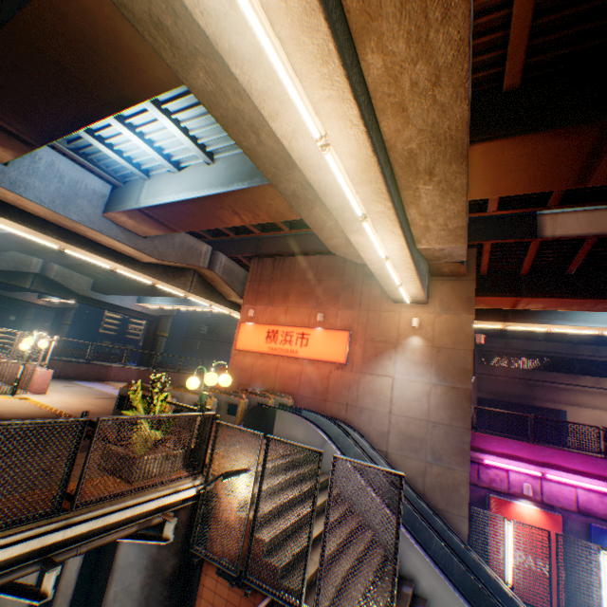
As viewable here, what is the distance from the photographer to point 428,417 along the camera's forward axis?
40.3ft

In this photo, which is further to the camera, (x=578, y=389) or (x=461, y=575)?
(x=578, y=389)

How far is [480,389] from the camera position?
1298 inches

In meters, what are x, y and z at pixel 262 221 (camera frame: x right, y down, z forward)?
(-1.57, -3.12, 11.55)

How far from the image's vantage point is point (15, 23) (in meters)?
5.59

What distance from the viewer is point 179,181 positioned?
37.1ft

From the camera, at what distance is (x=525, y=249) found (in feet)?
45.5

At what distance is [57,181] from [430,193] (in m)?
13.5

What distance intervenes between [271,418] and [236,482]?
161 inches

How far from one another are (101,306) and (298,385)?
31.1 m

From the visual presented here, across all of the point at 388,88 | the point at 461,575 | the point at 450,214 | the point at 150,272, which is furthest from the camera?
the point at 150,272

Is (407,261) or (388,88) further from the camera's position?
(407,261)

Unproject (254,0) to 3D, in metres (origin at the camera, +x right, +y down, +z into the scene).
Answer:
(-0.54, -3.35, 3.36)

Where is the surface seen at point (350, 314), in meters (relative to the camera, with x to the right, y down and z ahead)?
(2.33, 0.54, 15.04)

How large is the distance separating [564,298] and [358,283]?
31.3ft

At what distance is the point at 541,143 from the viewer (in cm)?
629

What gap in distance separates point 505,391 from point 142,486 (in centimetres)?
3661

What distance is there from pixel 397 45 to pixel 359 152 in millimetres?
1502

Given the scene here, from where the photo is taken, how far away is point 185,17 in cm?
425

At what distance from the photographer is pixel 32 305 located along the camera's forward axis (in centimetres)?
5062

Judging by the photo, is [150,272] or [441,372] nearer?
[441,372]

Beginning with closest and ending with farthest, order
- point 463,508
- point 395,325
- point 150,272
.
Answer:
point 463,508
point 395,325
point 150,272

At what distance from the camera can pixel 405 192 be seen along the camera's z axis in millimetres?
7176
